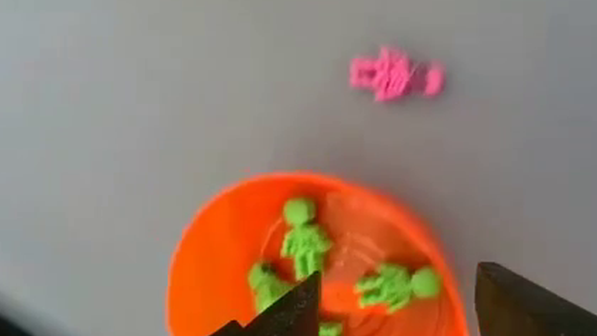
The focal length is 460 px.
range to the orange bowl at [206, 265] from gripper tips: 9.5 cm.
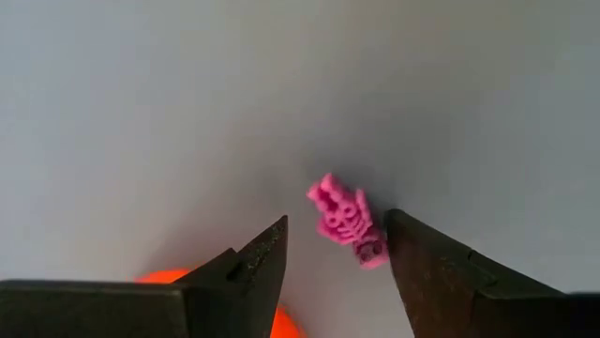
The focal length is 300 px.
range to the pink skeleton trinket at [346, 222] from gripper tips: 0.8 cm.
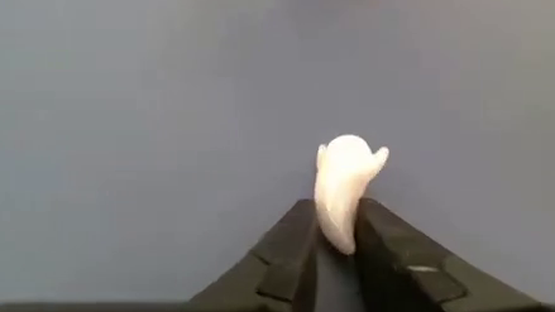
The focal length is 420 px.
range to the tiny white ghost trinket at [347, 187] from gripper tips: 1.1 cm.
